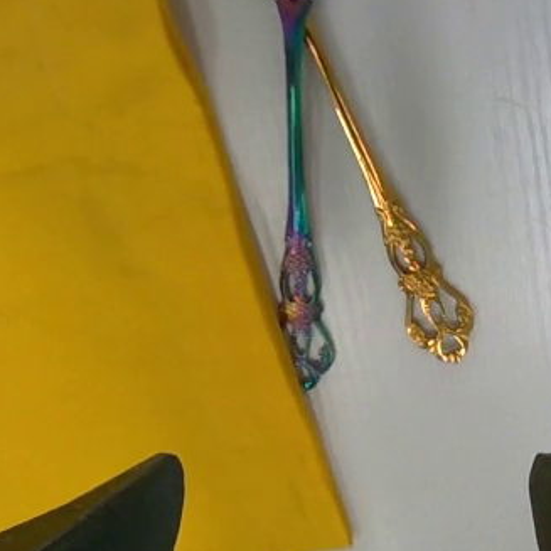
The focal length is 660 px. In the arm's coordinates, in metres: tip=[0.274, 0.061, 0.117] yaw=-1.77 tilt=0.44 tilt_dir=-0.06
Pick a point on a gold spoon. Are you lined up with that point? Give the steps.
Gold spoon: at (440, 317)
Spot straight below the gripper: (378, 301)
Error right in the picture ≈ 0.024 m
Error up in the picture ≈ -0.005 m
Picture right, in the arm's axes = (cos(yaw), sin(yaw)) = (cos(-1.77), sin(-1.77)) = (-0.198, -0.980)
Picture up, in the arm's axes = (-sin(yaw), cos(yaw)) = (0.980, -0.198)
Move = error right × picture right + error up × picture up = 0.024 × (-0.198, -0.980) + (-0.005) × (0.980, -0.198) = (-0.010, -0.023) m
Target = tip + move = (0.274, 0.061) + (-0.010, -0.023) = (0.264, 0.038) m
Length of the move = √((-0.010)² + (-0.023)²) = 0.025 m
Lined up (within 0.02 m)? 0.025 ≥ 0.02, so no
